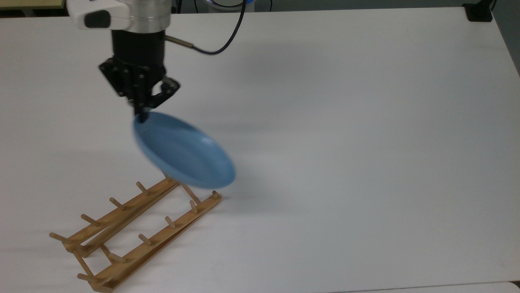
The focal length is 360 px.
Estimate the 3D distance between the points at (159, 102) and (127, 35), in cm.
12.0
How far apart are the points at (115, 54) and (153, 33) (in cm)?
6.2
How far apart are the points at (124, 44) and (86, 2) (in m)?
0.07
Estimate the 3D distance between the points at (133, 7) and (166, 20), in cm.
5.2
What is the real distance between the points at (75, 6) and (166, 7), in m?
0.11
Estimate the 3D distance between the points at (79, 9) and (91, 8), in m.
0.01
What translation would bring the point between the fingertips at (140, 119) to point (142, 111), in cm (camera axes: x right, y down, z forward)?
1.1, -1.1, -2.3
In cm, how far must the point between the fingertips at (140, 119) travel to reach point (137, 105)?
3.0
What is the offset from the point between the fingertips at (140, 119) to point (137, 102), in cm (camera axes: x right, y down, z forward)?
0.3, -2.6, -2.6
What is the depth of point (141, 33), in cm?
50.7
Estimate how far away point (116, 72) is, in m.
0.59
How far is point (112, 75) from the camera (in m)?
0.57
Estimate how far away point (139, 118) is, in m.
0.61
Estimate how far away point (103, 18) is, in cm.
45.5
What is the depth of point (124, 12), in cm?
45.6
